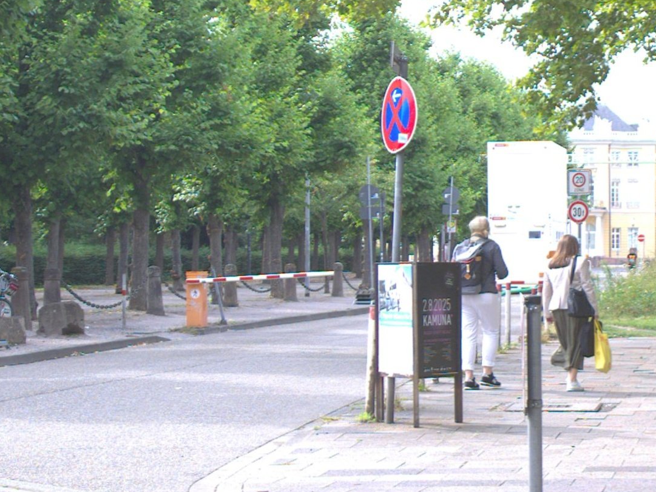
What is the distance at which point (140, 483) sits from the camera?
500 inches

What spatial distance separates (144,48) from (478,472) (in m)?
26.9

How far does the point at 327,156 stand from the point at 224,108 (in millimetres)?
12334

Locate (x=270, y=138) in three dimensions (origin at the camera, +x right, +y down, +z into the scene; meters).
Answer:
(-1.33, -2.48, 48.04)

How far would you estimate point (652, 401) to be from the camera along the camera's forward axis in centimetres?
1913

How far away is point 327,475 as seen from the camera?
1310 centimetres

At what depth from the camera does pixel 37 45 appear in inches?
1504

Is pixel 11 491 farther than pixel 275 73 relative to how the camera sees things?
No

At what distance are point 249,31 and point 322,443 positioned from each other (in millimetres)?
38812

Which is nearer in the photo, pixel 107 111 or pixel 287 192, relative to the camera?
pixel 107 111

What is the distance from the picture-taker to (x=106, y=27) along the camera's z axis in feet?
129

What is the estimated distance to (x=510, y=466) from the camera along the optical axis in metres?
13.3

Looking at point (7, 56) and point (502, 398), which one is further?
point (7, 56)

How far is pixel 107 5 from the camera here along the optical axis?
129 feet

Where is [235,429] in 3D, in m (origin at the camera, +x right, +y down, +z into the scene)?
(-0.75, 1.49, 16.97)

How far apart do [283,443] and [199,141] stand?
95.5ft

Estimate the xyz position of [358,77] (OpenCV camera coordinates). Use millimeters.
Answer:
(1086, -5854, 72775)

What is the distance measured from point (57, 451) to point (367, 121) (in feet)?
146

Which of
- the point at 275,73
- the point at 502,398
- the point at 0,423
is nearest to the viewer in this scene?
the point at 0,423

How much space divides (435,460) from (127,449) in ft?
8.26

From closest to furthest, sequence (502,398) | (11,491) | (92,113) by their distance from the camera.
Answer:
(11,491), (502,398), (92,113)

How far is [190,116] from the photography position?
45.1 meters

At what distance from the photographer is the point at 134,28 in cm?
4092
